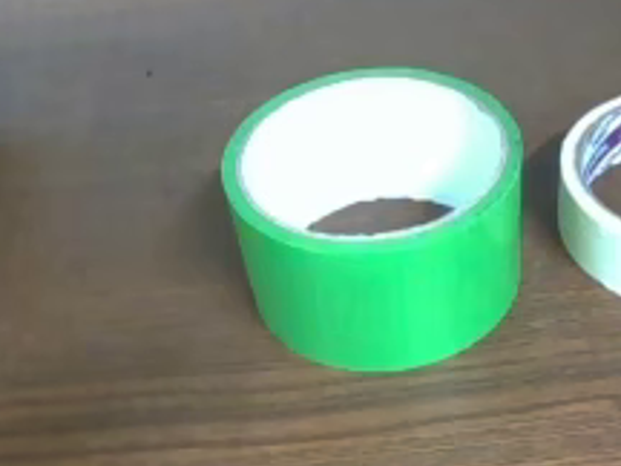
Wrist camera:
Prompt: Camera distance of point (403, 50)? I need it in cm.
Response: 42.1

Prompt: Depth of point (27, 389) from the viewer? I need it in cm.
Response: 30.1

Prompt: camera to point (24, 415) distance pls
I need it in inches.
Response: 11.5

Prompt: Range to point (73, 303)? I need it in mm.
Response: 328

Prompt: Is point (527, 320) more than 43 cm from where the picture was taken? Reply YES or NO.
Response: NO.

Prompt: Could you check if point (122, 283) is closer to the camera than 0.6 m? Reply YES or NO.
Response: YES.

